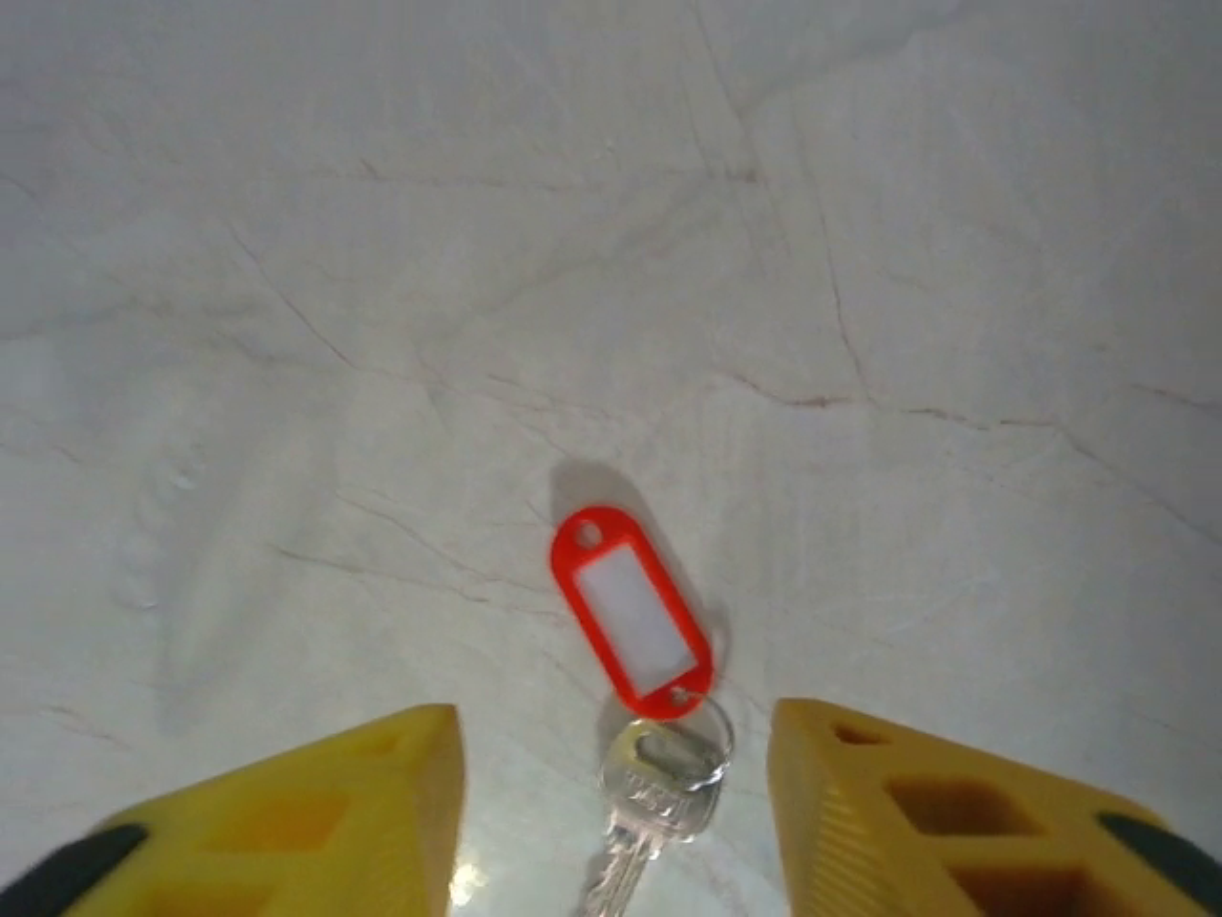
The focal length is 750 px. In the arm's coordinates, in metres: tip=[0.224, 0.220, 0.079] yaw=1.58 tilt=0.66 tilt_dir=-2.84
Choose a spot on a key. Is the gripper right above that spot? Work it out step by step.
Key: at (646, 812)
Spot straight below the gripper: (683, 679)
Gap right in the picture ≈ -0.009 m
Gap up in the picture ≈ -0.028 m
Picture right, in the arm's axes = (cos(yaw), sin(yaw)) = (cos(1.58), sin(1.58)) = (-0.009, 1.000)
Picture up, in the arm's axes = (-sin(yaw), cos(yaw)) = (-1.000, -0.009)
Move = gap right × picture right + gap up × picture up = -0.009 × (-0.009, 1.000) + (-0.028) × (-1.000, -0.009) = (0.028, -0.009) m
Goal = tip + move = (0.224, 0.220) + (0.028, -0.009) = (0.252, 0.211) m
Length of the move = √(0.028² + (-0.009)²) = 0.029 m
Lined up (within 0.02 m)? 0.029 ≥ 0.02, so no
